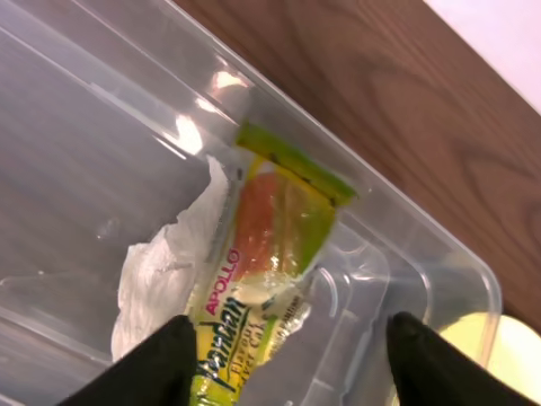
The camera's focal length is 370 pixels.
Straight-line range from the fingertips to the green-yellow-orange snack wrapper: 2.9 inches.
